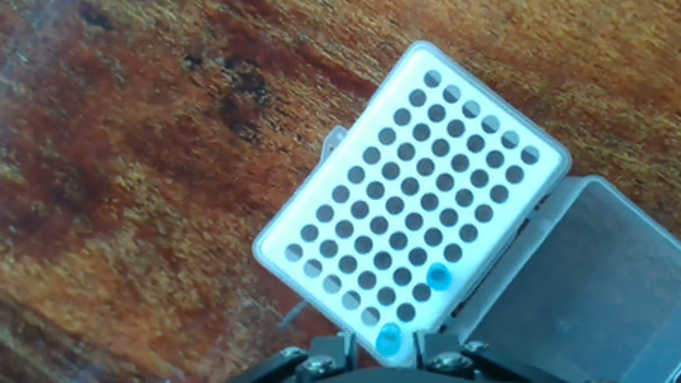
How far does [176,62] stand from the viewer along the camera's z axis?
1.176ft

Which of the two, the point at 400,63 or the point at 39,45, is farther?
the point at 39,45

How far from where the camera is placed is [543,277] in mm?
330

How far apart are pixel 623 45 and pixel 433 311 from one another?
169 millimetres

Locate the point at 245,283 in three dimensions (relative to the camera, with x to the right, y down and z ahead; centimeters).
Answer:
(-4.7, 4.6, 35.1)

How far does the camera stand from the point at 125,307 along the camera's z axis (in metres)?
0.36

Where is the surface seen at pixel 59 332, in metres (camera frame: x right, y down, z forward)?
(-0.140, 0.071, 0.360)

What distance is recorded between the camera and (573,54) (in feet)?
1.10

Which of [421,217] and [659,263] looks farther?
[659,263]

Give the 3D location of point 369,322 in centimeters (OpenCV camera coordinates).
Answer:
(1.2, 5.4, 28.6)

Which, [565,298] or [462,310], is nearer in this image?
[462,310]

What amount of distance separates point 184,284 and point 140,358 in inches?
1.65

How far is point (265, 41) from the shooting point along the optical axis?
0.35 m

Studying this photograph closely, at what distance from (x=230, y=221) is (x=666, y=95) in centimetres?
23.0

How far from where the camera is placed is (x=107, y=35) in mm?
363

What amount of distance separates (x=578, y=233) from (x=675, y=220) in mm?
50

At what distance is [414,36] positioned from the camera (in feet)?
1.13

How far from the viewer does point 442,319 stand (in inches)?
11.21

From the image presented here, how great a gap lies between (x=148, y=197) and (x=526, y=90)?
0.20m

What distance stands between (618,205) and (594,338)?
0.07 metres

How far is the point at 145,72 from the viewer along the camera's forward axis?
0.36m

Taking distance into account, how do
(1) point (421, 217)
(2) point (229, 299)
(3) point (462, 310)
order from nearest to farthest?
(1) point (421, 217)
(3) point (462, 310)
(2) point (229, 299)

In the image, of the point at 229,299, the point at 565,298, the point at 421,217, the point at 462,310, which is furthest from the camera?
the point at 229,299
